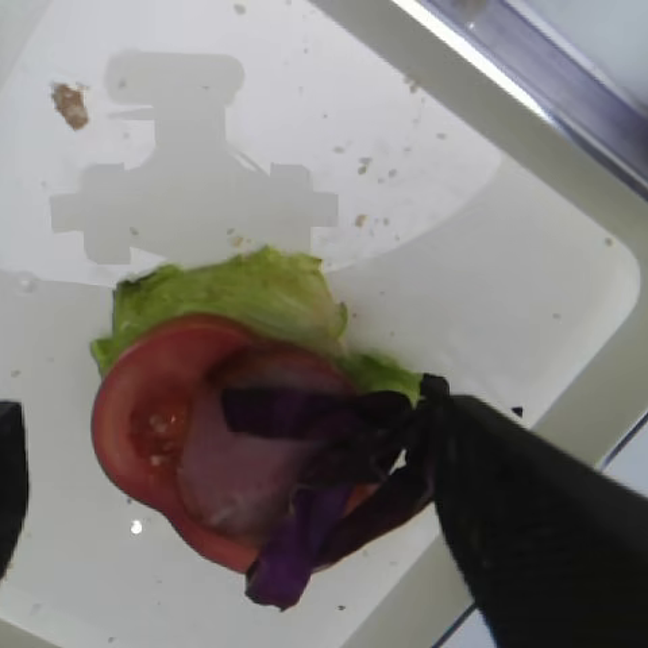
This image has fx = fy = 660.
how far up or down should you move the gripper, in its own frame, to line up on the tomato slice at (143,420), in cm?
Down 3.5cm
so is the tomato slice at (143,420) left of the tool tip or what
Yes
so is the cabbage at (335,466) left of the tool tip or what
No
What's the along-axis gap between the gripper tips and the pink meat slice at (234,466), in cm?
5.2cm
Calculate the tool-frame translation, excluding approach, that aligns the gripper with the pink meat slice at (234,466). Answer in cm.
Right 0.1cm and down 4.3cm
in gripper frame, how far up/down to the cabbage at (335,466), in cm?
Down 3.7cm
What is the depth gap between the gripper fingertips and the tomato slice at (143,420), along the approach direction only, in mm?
63mm
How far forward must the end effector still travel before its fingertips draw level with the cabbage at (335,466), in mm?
44mm
